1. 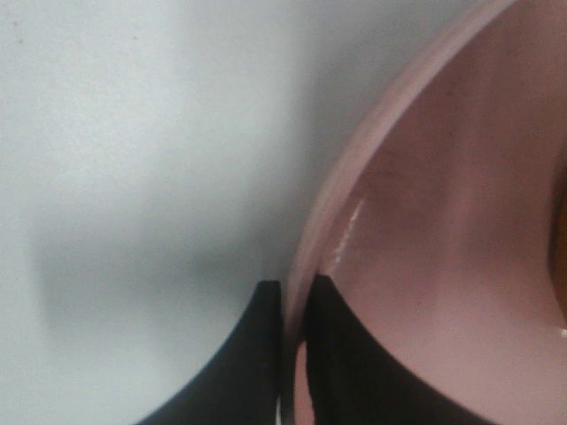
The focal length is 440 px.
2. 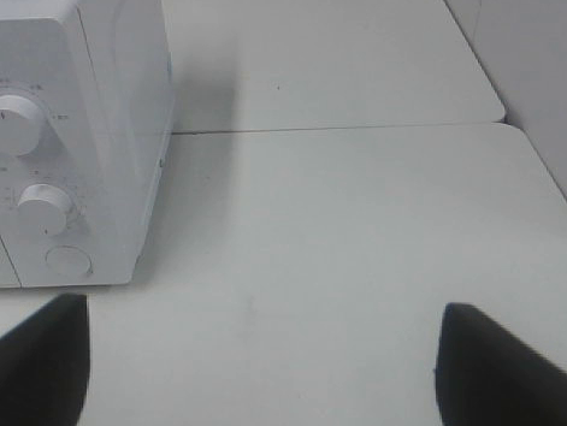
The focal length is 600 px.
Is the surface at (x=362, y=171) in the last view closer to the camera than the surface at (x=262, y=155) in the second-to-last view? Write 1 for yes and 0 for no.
0
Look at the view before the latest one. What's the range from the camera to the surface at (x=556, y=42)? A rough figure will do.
About 11 cm
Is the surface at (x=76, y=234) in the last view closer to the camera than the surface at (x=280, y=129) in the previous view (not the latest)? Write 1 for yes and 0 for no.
0
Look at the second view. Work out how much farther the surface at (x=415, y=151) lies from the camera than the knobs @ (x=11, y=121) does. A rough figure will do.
About 28 cm
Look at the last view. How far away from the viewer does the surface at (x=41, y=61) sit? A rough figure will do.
About 37 cm
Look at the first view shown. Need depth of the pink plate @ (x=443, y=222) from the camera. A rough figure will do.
About 12 cm
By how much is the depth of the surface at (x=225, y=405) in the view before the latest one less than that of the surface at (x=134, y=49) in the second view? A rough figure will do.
46 cm
